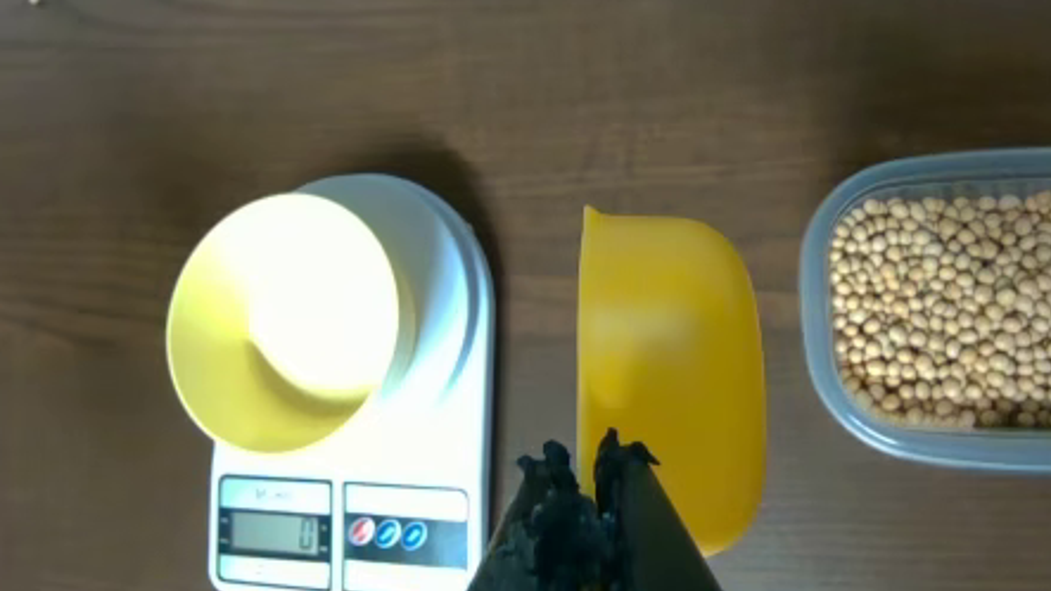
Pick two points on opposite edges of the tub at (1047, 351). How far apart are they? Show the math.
True size ≈ 12.3 cm
Opposite edges: (1047, 148), (1047, 473)
Apparent size = 473 − 148 = 325 px
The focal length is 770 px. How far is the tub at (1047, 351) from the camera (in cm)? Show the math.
Depth = focal length × true size ÷ apparent size = 770 × 12.3 ÷ 325 = 29.1 cm
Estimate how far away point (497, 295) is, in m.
0.41
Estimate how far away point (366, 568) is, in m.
0.38
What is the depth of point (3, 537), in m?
0.46
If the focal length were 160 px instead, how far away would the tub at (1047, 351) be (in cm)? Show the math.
Depth = focal length × true size ÷ apparent size = 160 × 12.3 ÷ 325 = 6.1 cm
